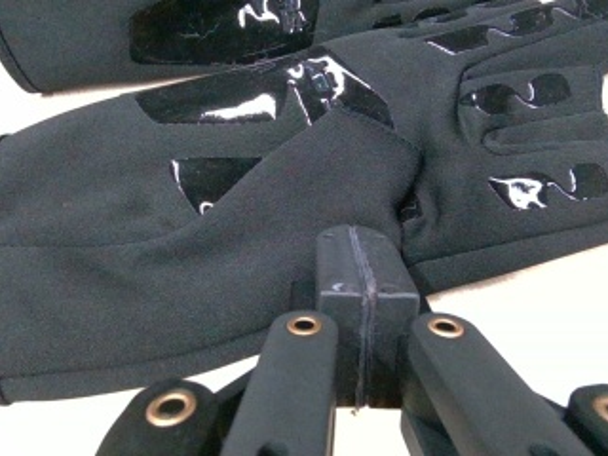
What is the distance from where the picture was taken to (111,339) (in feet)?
0.322

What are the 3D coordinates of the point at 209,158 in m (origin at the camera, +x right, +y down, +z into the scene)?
(-0.029, -0.021, 0.127)

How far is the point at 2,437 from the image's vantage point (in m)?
0.098

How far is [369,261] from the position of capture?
8.7 cm

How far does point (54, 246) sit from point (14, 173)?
3.1cm

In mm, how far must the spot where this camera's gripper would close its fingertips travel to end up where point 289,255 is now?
14

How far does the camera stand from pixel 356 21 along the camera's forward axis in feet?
0.544

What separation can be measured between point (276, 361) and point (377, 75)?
0.351 ft

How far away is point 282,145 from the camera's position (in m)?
0.125

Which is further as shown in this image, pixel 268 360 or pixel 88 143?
pixel 88 143

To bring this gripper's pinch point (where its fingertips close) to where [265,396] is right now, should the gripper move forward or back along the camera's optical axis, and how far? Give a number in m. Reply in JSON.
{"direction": "back", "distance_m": 0.057}

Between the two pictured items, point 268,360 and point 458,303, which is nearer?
point 268,360

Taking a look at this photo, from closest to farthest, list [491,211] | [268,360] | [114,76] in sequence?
[268,360] → [491,211] → [114,76]

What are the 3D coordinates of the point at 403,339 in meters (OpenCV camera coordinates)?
(0.018, 0.020, 0.074)

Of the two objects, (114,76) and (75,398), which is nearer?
(75,398)

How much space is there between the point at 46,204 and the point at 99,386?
0.192 feet

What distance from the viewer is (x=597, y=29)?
145 mm

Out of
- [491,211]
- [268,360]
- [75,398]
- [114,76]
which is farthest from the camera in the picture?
[114,76]

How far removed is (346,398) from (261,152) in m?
0.077

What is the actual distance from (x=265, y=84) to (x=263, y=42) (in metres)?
0.044

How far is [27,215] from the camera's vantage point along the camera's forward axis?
4.72 inches

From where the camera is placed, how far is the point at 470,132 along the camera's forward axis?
0.131 meters

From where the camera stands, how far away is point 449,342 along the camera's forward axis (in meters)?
0.065

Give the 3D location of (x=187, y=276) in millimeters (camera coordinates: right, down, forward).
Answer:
(-30, 13, 107)

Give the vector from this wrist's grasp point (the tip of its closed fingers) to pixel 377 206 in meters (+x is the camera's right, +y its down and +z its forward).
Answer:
(0.011, -0.013, 0.007)

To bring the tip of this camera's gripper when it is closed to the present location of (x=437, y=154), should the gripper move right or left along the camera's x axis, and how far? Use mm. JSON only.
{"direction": "right", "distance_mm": 31}
